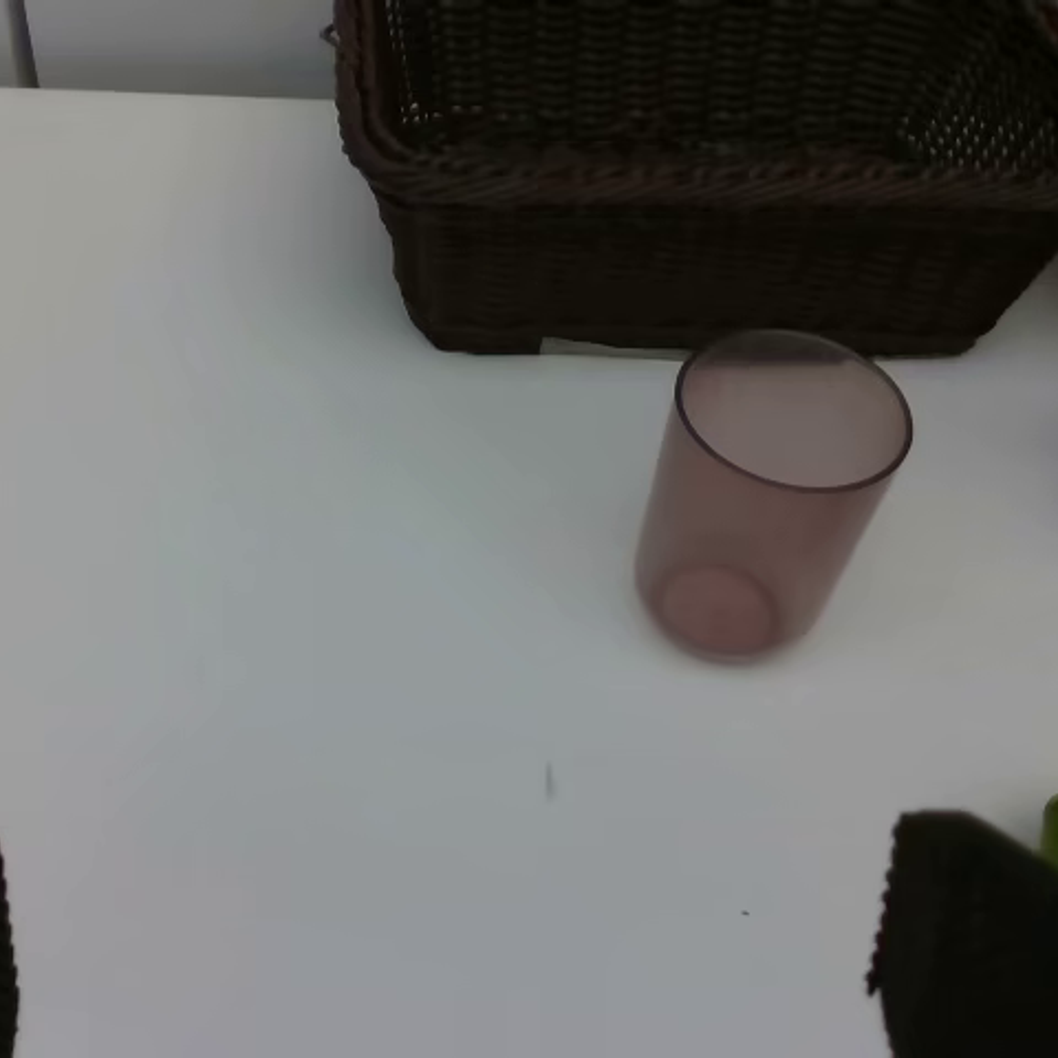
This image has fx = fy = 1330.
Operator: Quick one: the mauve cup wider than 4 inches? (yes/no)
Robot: No
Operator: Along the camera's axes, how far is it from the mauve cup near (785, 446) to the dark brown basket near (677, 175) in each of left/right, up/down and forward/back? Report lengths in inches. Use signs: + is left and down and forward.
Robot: 1.1, -3.7, 1.3
